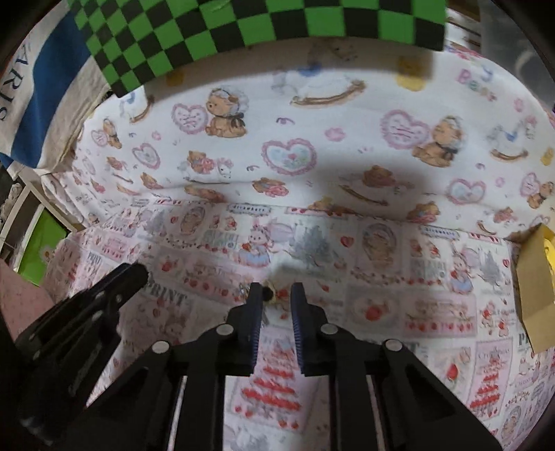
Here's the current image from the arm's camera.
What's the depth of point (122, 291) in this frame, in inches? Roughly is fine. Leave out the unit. 4
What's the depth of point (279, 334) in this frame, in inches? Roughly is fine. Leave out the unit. 5
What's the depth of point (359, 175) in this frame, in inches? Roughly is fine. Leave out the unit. 5
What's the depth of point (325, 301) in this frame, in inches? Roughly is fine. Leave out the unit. 5
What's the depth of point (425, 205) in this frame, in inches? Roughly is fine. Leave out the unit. 5
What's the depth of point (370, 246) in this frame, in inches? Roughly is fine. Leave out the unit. 6
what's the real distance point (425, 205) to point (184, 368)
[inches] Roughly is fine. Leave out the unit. 7
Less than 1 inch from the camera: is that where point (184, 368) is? No.
